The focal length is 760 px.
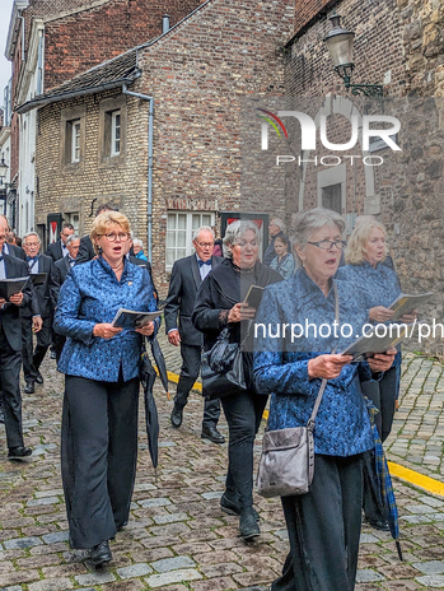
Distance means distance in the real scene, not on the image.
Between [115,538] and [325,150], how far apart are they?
34.7 feet

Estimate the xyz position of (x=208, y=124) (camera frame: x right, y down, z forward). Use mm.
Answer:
(-345, -4185, 18204)

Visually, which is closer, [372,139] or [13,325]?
[13,325]

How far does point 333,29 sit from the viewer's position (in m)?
11.2

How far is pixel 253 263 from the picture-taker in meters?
5.53

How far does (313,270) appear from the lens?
294 centimetres

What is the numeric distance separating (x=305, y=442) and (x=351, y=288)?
65cm

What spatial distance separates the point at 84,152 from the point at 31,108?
312 cm

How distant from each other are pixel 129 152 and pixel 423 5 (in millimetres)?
9187

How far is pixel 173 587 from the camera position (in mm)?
3937

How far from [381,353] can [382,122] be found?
10.1 metres

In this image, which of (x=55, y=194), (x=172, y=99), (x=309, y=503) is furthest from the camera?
(x=55, y=194)

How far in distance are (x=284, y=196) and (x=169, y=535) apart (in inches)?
506

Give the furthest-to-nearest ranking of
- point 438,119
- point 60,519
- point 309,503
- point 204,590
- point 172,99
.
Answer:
point 172,99
point 438,119
point 60,519
point 204,590
point 309,503

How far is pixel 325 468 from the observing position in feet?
9.40

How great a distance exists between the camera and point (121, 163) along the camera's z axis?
1860cm

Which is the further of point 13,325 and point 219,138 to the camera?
point 219,138

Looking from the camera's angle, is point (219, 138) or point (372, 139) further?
point (219, 138)

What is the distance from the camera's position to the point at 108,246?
4269mm

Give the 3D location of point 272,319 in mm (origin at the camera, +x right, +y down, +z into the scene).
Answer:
(198, 88, 2953)

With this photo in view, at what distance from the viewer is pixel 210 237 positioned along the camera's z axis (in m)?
7.62

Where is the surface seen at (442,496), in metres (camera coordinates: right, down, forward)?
(1.52, 1.37, 5.32)

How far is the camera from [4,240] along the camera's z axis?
7231 millimetres
